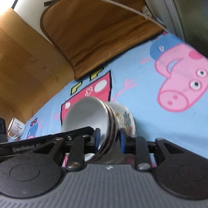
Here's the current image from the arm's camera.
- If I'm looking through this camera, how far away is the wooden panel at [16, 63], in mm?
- I'd estimate 396 millimetres.
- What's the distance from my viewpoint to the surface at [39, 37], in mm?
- Approximately 349 millimetres.
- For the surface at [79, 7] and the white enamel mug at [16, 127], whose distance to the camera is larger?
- The white enamel mug at [16, 127] is the farther one.
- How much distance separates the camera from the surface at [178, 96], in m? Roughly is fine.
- Somewhere near 0.17 metres.
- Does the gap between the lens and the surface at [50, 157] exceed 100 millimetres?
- no
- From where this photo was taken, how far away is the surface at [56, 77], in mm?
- Roughly 494 millimetres from the viewpoint.
